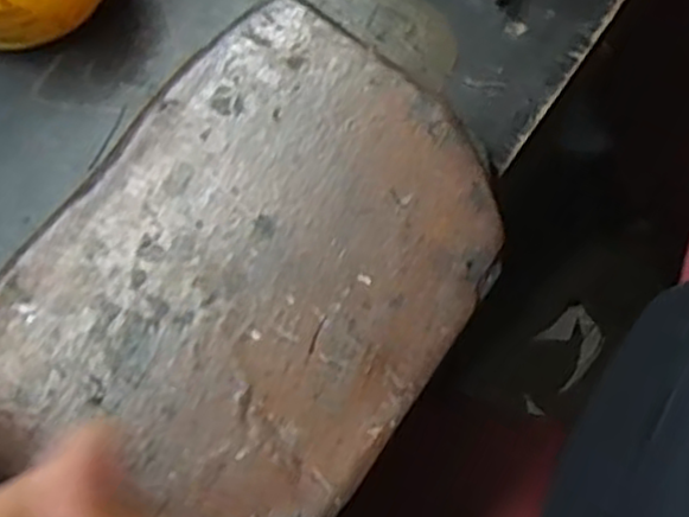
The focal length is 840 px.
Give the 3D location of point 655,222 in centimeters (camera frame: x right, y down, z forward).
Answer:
(40.8, -4.7, 106.0)

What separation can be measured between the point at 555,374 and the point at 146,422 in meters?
0.815

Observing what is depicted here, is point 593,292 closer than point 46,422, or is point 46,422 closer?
point 46,422

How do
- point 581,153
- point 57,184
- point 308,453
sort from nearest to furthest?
point 308,453 < point 57,184 < point 581,153

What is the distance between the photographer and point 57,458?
0.619 feet

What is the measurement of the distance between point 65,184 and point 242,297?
4.30 inches

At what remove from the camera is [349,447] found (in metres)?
0.345

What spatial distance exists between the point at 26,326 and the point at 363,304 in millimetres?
141

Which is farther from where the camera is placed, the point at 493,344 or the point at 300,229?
the point at 493,344

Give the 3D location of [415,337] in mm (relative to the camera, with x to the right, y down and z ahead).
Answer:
(30, 33, 351)

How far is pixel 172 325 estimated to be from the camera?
0.367 meters

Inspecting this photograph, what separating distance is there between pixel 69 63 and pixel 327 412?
0.213 metres

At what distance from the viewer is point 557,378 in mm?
1085

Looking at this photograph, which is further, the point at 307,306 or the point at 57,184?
the point at 57,184

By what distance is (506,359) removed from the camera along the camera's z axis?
1.085 m

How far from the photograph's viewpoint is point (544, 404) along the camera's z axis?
1076 millimetres

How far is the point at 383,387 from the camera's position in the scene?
348 mm

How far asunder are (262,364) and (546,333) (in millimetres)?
792

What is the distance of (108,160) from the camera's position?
0.392 meters

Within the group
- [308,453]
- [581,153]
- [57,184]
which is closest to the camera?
[308,453]

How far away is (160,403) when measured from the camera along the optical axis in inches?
14.17

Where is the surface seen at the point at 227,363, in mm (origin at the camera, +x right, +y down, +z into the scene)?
(-47, 43, 360)

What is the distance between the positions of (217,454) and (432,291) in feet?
0.355
